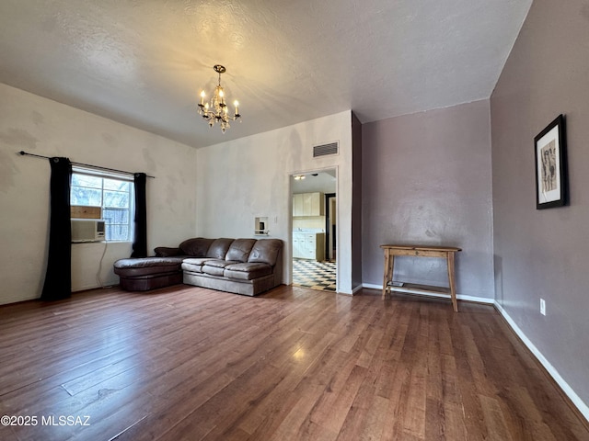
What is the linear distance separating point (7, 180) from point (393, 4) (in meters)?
5.14

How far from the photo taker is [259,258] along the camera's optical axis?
418cm

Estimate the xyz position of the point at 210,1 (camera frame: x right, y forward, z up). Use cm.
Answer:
(-69, 190, 181)

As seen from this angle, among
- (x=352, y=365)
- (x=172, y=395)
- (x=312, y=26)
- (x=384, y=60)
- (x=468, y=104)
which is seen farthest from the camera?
(x=468, y=104)

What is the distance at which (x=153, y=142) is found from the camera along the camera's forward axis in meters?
4.85

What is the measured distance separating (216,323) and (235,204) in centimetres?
295

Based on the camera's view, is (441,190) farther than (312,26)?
Yes

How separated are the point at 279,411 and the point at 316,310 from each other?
172 centimetres

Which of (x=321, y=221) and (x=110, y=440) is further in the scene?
(x=321, y=221)

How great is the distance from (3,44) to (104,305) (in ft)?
10.3

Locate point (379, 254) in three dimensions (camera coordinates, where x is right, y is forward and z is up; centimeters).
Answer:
(148, 401, -58)

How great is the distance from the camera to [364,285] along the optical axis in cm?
414

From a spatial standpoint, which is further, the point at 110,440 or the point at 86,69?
the point at 86,69

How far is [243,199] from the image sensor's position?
498cm

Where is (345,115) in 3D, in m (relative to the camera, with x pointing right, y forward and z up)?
(0.84, 3.81, 1.74)

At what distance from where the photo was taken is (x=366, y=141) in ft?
13.9

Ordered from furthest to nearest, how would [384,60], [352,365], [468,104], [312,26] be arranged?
[468,104] → [384,60] → [312,26] → [352,365]

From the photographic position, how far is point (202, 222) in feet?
18.6

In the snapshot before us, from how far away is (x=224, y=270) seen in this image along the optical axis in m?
3.87

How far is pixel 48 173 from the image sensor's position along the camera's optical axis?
3.54 metres

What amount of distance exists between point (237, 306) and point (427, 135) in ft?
12.9

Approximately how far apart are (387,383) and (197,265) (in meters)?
3.56

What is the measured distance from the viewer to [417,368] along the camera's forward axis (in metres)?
1.78
